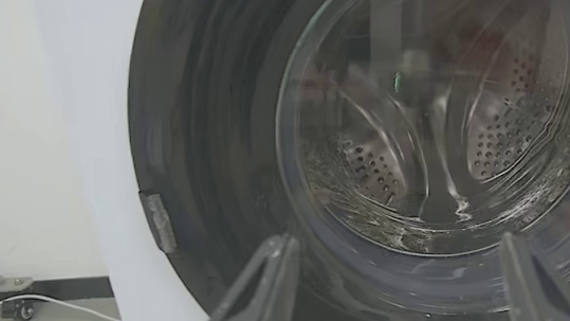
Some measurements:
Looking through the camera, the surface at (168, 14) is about 37.0 cm away.
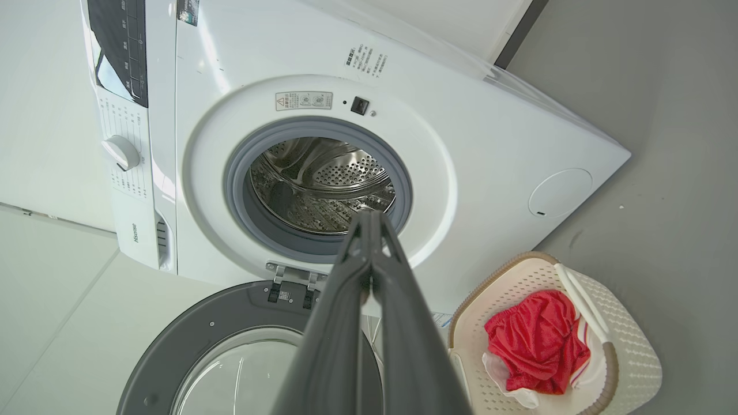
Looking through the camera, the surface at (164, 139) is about 43.5 cm away.
